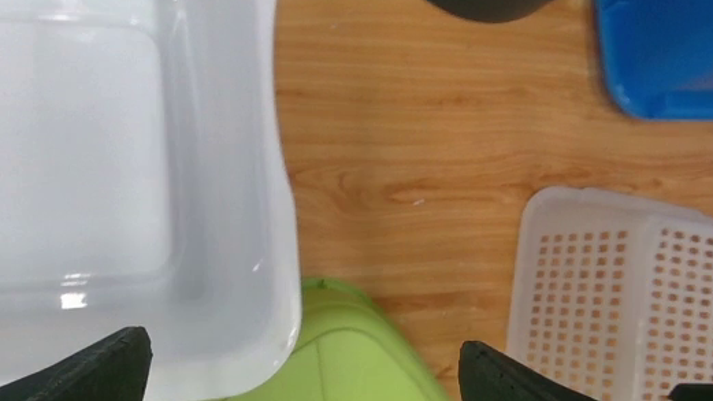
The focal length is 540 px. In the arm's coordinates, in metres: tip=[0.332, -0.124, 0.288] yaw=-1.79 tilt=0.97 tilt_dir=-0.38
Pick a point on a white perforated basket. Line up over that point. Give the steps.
White perforated basket: pixel (621, 296)
Where the gripper would land: (245, 332)
Error right in the picture ≈ 0.289 m
Error up in the picture ≈ 0.032 m
Picture right, in the arm's axes = (cos(yaw), sin(yaw)) = (cos(-1.79), sin(-1.79)) = (-0.217, -0.976)
Picture up, in the arm's axes = (-sin(yaw), cos(yaw)) = (0.976, -0.217)
Move = error right × picture right + error up × picture up = 0.289 × (-0.217, -0.976) + 0.032 × (0.976, -0.217) = (-0.031, -0.289) m
Goal = tip + move = (0.332, -0.124) + (-0.031, -0.289) = (0.301, -0.413) m
Distance to move = √((-0.031)² + (-0.289)²) = 0.291 m
Lined up before moving (within 0.02 m)? 0.291 ≥ 0.02, so no
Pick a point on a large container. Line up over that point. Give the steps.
Large container: pixel (71, 164)
Where the gripper would land: (245, 332)
Error right in the picture ≈ -0.117 m
Error up in the picture ≈ 0.116 m
Picture right, in the arm's axes = (cos(yaw), sin(yaw)) = (cos(-1.79), sin(-1.79)) = (-0.217, -0.976)
Picture up, in the arm's axes = (-sin(yaw), cos(yaw)) = (0.976, -0.217)
Move = error right × picture right + error up × picture up = -0.117 × (-0.217, -0.976) + 0.116 × (0.976, -0.217) = (0.139, 0.089) m
Goal = tip + move = (0.332, -0.124) + (0.139, 0.089) = (0.471, -0.035) m
Distance to move = √(0.139² + 0.089²) = 0.165 m
Lined up before moving (within 0.02 m)? 0.165 ≥ 0.02, so no
